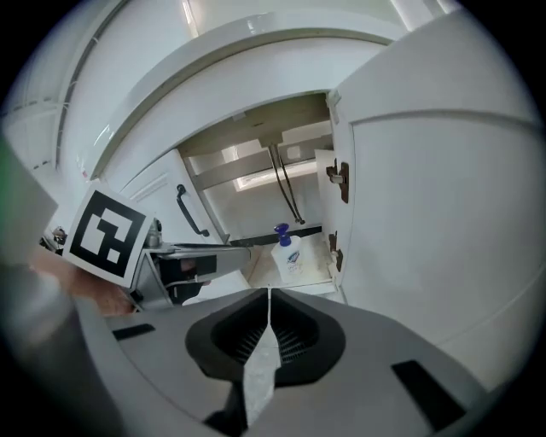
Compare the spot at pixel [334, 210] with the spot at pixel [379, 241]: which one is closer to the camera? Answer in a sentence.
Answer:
Of the spot at pixel [334, 210] and the spot at pixel [379, 241], nearest the camera position is the spot at pixel [379, 241].
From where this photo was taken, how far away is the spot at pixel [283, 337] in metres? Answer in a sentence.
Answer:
In this image, the depth of the spot at pixel [283, 337] is roughly 0.081 metres.
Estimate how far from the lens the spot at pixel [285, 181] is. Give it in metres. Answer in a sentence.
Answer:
The spot at pixel [285, 181] lies at roughly 0.637 metres from the camera.
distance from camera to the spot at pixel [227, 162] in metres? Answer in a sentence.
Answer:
The spot at pixel [227, 162] is at a depth of 0.601 metres.
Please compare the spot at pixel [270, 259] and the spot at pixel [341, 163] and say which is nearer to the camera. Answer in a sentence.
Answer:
Measured from the camera, the closer of the spot at pixel [270, 259] and the spot at pixel [341, 163] is the spot at pixel [341, 163].
